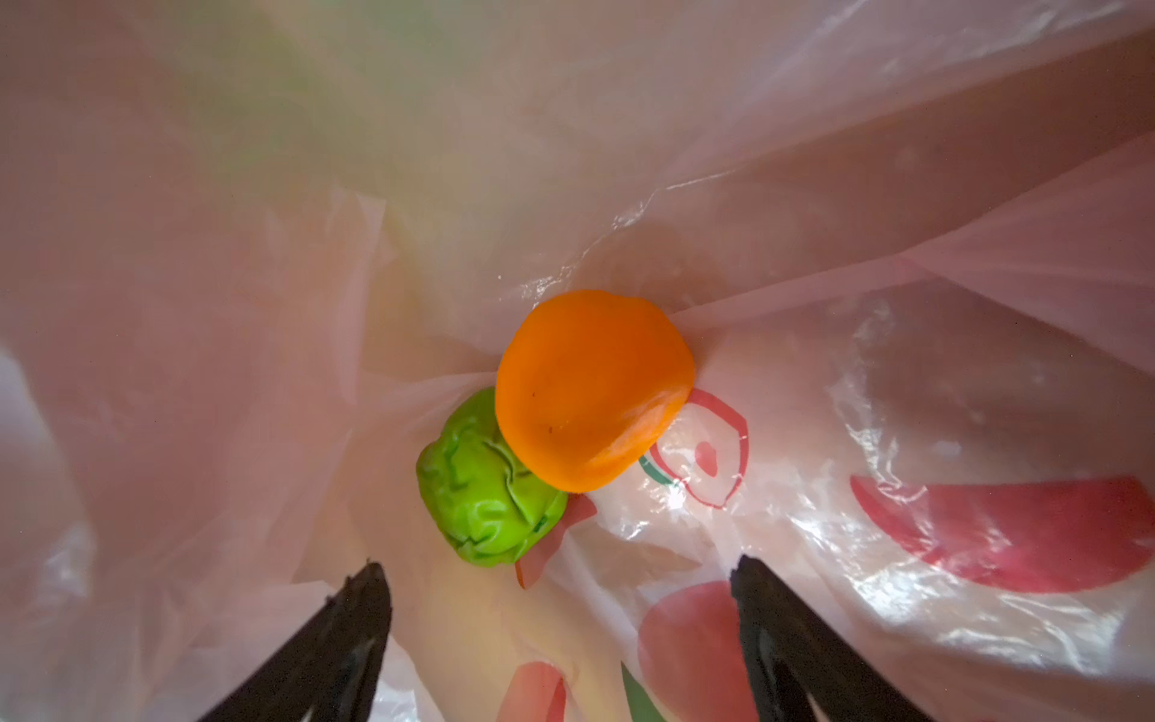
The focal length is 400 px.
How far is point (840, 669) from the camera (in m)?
0.062
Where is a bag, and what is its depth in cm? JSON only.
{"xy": [876, 250], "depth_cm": 13.1}
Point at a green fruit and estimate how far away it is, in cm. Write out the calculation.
Position in the image: (488, 482)
Endpoints: (444, 426), (529, 549)
Size in pixels = √((529 - 444)² + (549 - 426)²) = 150 px
Real size ≈ 5.8 cm
Distance = focal length × real size / size in pixels = 400 × 5.8 / 150 = 15.5 cm
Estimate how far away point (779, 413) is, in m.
0.149
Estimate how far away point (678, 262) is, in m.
0.172
